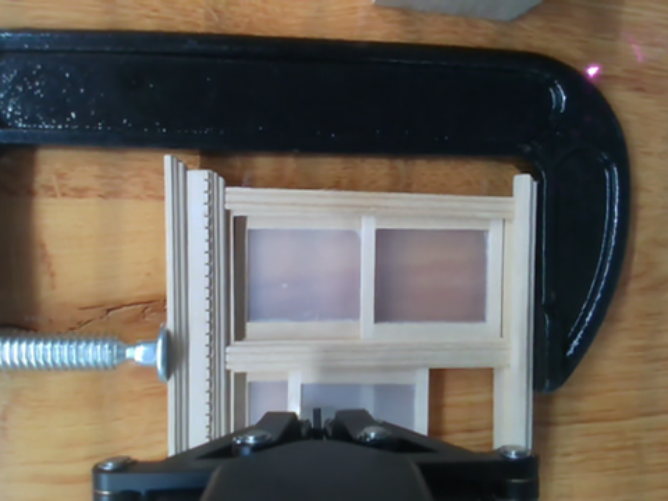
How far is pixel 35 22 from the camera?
247 mm

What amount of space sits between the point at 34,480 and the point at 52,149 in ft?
0.453

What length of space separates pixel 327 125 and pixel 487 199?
0.073 meters

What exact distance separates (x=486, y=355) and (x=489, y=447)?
50 millimetres

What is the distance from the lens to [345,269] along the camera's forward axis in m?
0.267

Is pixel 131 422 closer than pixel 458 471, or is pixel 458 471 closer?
pixel 458 471

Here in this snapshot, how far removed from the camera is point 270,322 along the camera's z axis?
26.5 centimetres

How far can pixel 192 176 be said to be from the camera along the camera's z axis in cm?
24.0

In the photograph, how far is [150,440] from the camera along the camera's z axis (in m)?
0.269

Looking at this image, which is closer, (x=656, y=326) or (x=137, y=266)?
(x=137, y=266)

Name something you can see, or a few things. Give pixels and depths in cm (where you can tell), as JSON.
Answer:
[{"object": "black clamp", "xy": [251, 103], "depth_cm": 24.9}, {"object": "sliding window", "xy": [365, 313]}]

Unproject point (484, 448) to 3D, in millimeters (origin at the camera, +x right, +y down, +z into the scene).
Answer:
(68, 89, 285)

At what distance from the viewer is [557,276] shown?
262 millimetres

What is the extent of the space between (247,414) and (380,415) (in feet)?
0.188

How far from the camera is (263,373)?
0.264 m

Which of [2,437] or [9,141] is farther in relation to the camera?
[2,437]

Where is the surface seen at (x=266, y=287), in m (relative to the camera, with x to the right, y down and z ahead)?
(-0.028, 0.016, 0.264)

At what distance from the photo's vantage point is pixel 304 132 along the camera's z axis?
0.253m
